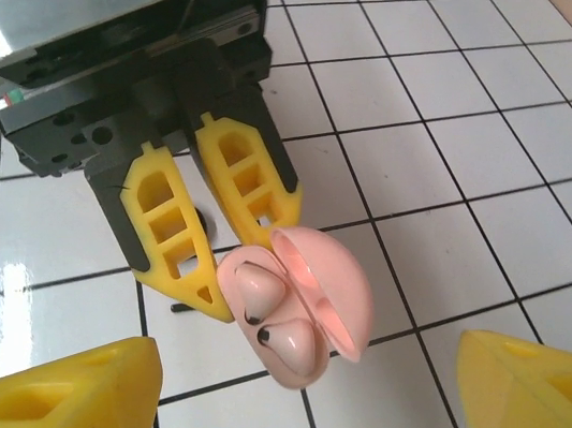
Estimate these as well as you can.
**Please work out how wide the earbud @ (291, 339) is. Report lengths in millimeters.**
About 16 mm.

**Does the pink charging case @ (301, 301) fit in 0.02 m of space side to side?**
No.

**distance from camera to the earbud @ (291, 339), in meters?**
About 0.126 m.

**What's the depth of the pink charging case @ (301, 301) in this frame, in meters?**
About 0.135 m.

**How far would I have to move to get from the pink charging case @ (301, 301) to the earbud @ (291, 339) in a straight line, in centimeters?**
About 1.3 cm.

